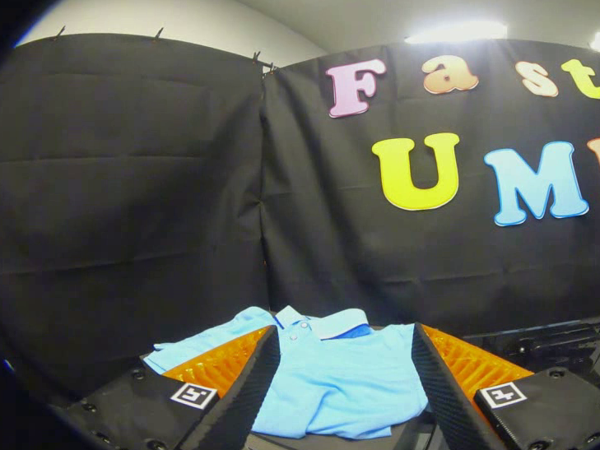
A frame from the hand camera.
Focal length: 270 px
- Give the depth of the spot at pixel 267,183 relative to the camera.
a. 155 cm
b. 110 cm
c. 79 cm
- b.
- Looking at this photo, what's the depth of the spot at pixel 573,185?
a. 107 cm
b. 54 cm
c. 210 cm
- b.
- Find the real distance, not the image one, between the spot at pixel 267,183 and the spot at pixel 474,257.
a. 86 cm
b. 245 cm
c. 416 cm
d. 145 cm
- a.
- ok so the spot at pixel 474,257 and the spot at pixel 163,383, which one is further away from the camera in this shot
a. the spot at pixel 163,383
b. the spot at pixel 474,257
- b.
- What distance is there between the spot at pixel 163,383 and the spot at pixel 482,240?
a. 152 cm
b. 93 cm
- b.
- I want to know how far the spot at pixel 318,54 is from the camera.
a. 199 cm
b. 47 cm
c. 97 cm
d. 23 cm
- a.
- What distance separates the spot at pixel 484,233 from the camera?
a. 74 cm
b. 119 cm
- a.
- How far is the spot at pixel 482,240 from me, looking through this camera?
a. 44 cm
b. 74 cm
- b.
